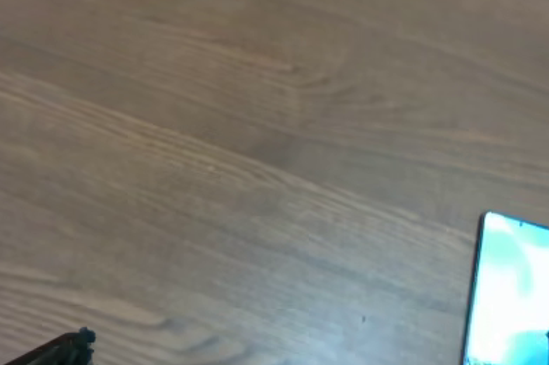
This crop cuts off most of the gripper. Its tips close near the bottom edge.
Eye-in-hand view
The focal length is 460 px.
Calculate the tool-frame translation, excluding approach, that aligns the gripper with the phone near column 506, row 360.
Right 166 mm, down 223 mm
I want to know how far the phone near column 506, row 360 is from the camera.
388 mm
